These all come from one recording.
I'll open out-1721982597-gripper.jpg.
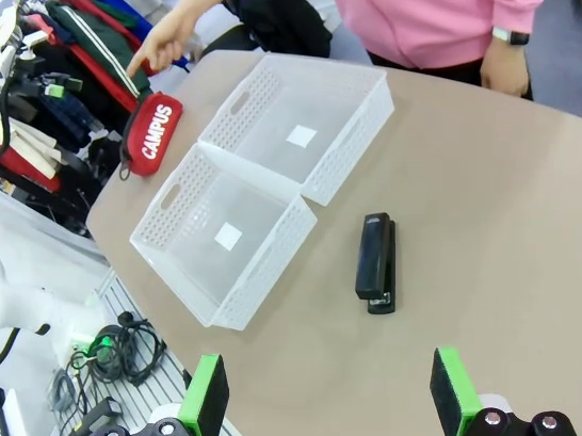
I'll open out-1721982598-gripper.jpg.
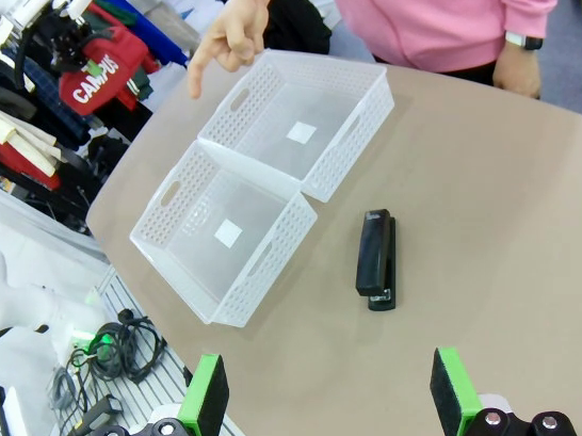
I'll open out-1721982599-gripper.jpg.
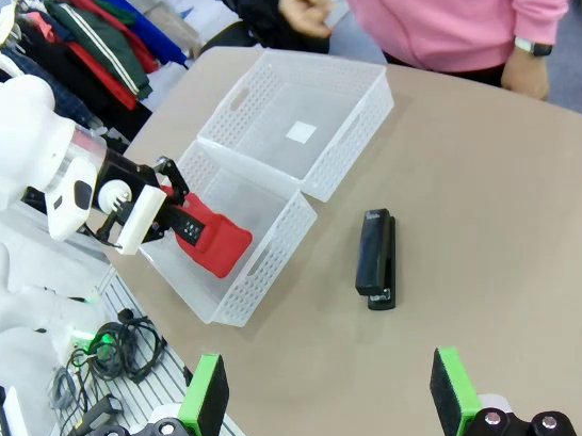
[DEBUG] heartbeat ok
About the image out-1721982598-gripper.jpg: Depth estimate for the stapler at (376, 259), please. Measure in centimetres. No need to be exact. about 42 cm
